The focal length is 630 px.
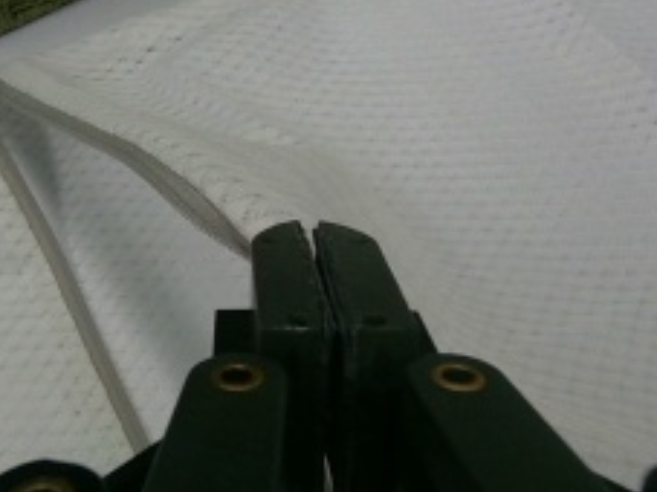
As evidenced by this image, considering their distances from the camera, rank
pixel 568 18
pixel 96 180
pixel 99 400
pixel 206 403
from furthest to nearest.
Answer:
pixel 568 18, pixel 96 180, pixel 99 400, pixel 206 403

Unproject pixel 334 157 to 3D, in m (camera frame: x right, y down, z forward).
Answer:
(0.001, -0.032, 0.230)

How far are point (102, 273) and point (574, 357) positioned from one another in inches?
6.05

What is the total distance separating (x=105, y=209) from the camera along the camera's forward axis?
22.0cm

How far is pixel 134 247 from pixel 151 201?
0.061ft

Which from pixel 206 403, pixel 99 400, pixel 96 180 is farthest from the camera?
pixel 96 180

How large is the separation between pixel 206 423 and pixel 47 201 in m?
0.186

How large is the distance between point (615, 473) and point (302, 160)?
0.136m

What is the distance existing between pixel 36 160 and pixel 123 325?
0.077 m

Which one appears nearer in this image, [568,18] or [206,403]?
[206,403]

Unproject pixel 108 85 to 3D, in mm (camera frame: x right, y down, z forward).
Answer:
(-89, -65, 244)

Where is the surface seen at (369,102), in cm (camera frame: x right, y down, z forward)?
(1.5, -5.4, 24.2)

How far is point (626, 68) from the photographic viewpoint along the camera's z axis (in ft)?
0.817

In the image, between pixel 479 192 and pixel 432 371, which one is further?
pixel 479 192

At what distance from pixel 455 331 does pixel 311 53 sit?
12.4cm

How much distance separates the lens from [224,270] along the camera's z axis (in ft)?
0.691

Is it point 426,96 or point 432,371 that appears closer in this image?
point 432,371

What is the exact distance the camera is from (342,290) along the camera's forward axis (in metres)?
0.088

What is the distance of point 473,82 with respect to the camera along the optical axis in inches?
9.68

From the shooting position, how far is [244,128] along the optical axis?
0.768 ft

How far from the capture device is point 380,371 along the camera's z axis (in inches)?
3.15

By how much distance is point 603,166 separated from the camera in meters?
0.230

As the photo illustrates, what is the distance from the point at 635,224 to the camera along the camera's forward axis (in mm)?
220
